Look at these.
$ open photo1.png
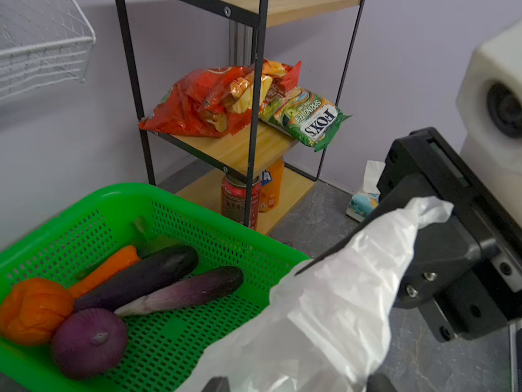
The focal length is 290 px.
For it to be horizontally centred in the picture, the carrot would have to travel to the right.
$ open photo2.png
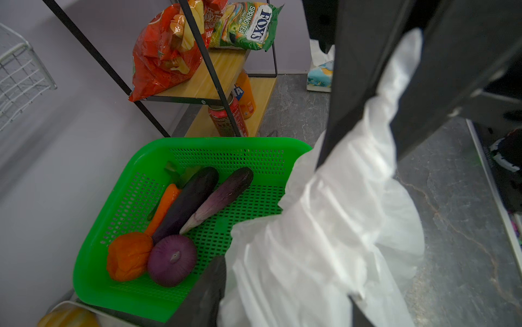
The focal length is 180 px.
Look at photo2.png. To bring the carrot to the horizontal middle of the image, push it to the right.
